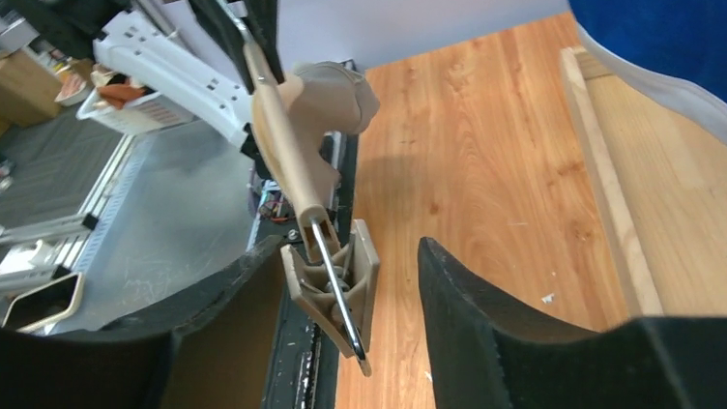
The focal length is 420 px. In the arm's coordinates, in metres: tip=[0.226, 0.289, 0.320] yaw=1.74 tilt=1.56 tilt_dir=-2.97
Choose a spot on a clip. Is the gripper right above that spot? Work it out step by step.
Clip: pixel (364, 262)
Going straight down, the gripper lands at: (351, 246)
Gap right in the image ≈ 0.010 m
Gap up in the image ≈ -0.015 m
Image right, in the arm's axes = (cos(yaw), sin(yaw)) = (cos(1.74), sin(1.74)) = (-0.168, 0.986)
Image up, in the arm's axes = (-sin(yaw), cos(yaw)) = (-0.986, -0.168)
Move = gap right × image right + gap up × image up = 0.010 × (-0.168, 0.986) + (-0.015) × (-0.986, -0.168) = (0.013, 0.012) m
Goal = tip + move = (0.226, 0.289) + (0.013, 0.012) = (0.239, 0.301) m
Distance to move = √(0.013² + 0.012²) = 0.018 m
Lined up (within 0.02 m)? 0.018 < 0.02, so yes
